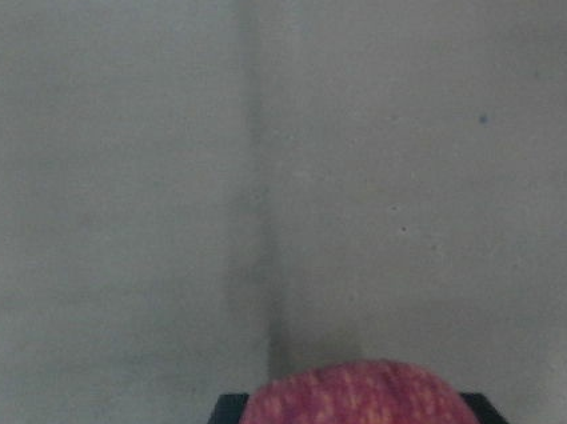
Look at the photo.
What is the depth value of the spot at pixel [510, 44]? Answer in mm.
169 millimetres
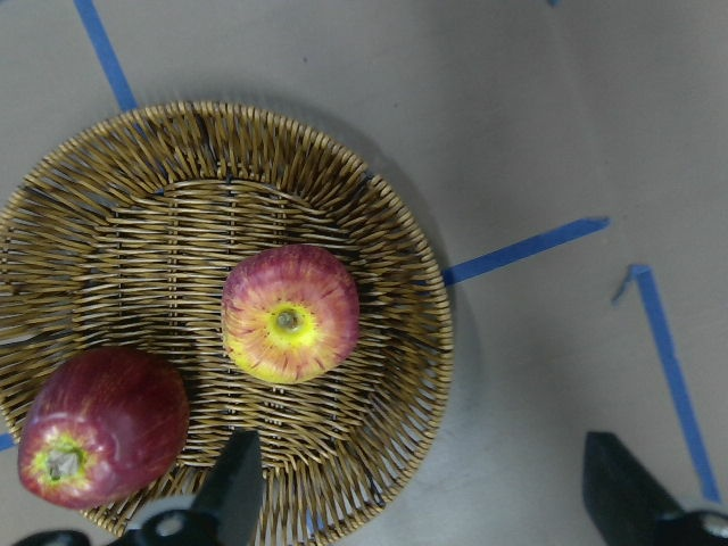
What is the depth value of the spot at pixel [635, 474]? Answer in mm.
120 millimetres
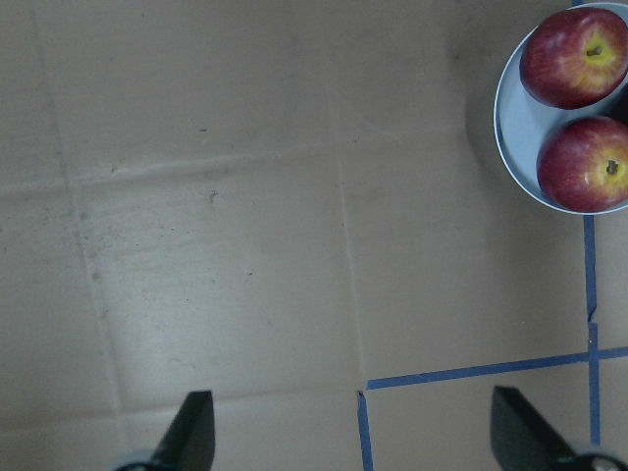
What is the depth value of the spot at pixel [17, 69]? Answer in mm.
408 millimetres
